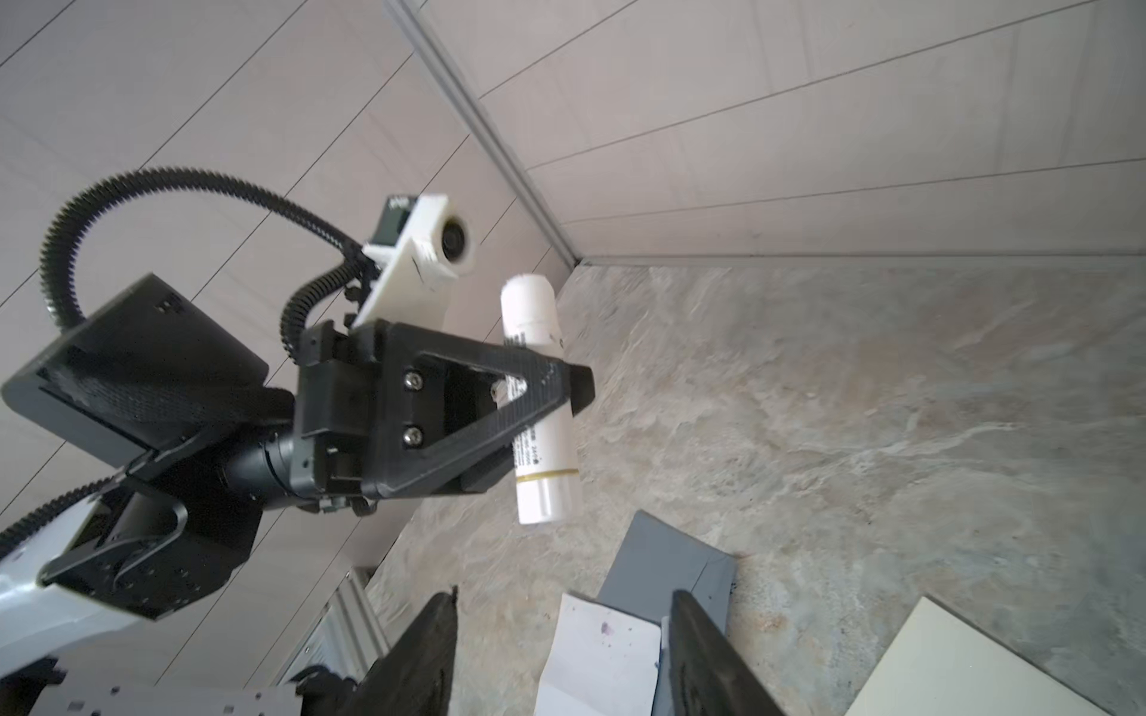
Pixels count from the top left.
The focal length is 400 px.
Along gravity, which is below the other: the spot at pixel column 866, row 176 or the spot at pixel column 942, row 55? The spot at pixel column 866, row 176 is lower.
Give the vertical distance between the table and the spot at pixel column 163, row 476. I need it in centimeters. Its height is 39.6 cm.
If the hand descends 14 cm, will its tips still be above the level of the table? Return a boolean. true
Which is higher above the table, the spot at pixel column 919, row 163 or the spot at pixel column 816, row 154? The spot at pixel column 816, row 154 is higher.
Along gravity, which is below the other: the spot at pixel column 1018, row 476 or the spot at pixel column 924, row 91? The spot at pixel column 1018, row 476 is lower.
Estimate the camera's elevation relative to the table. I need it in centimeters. The camera is at 43.2 cm.
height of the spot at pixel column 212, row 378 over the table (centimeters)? Its height is 40.7 cm.
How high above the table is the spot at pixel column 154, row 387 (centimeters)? It's 42.1 cm up.
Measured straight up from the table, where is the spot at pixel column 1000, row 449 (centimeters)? Its height is 0.0 cm.
